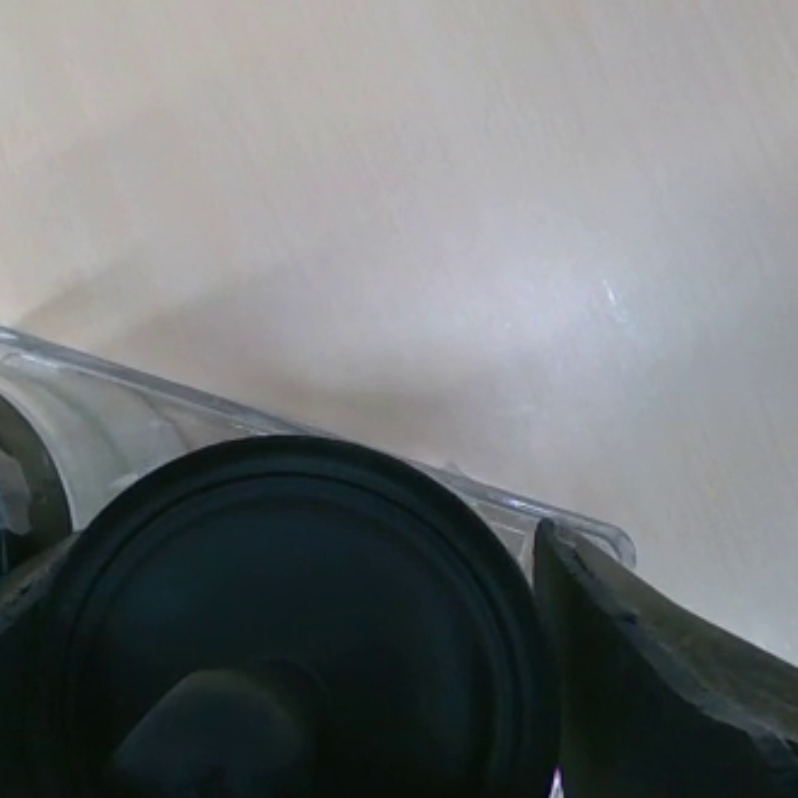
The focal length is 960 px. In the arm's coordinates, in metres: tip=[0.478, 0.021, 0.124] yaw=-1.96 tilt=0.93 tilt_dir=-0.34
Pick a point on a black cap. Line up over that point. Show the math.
Black cap: pixel (298, 729)
Where the gripper would land: (321, 551)
Offset right in the picture ≈ 0.002 m
Offset up in the picture ≈ -0.016 m
Picture right, in the arm's axes = (cos(yaw), sin(yaw)) = (cos(-1.96), sin(-1.96)) = (-0.379, -0.925)
Picture up, in the arm's axes = (-sin(yaw), cos(yaw)) = (0.925, -0.379)
Move = offset right · picture right + offset up · picture up = 0.002 · (-0.379, -0.925) + (-0.016) · (0.925, -0.379) = (-0.016, 0.004) m
Goal = tip + move = (0.478, 0.021) + (-0.016, 0.004) = (0.462, 0.025) m
Distance to move = √((-0.016)² + 0.004²) = 0.016 m
Lined up to begin with (within 0.02 m)? 0.016 < 0.02, so yes
